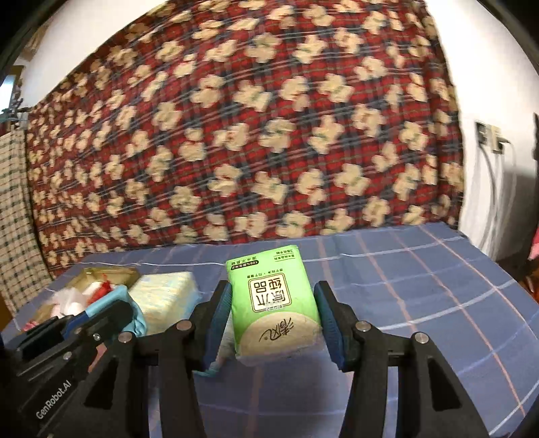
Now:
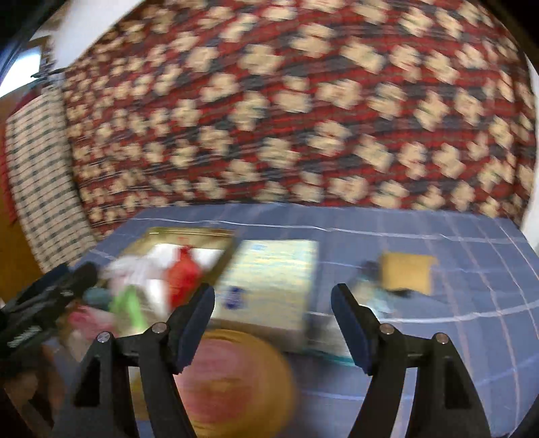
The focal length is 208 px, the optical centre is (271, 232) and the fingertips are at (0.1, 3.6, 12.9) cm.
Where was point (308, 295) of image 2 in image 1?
[168, 313]
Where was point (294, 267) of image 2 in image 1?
[164, 292]
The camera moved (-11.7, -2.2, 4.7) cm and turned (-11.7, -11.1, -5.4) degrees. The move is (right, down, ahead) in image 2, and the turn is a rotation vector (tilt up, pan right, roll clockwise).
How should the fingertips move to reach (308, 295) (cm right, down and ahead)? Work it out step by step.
In image 1: (168, 313)
Lens distortion: too large to triangulate
Depth ~ 18.7 cm
Right of the camera ~ 3.4 cm
Down from the camera ~ 6.0 cm
Offset = (right, down, depth) - fingertips = (3.4, 6.0, 18.7) - (0.1, 3.6, 12.9) = (3.3, 2.4, 5.8) cm
Between the fingers? no
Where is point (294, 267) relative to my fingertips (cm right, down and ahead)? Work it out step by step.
In image 1: (164, 292)
Lens distortion: too large to triangulate
Depth ~ 21.2 cm
Right of the camera = (x - centre x) * depth / focal length = (294 - 271) * 21.2 / 208 = 2.3 cm
Down from the camera = (y - centre y) * depth / focal length = (267 - 232) * 21.2 / 208 = 3.6 cm
Offset = (right, down, depth) - fingertips = (2.3, 3.6, 21.2) - (0.1, 3.6, 12.9) = (2.2, 0.0, 8.3) cm
Between the fingers? no
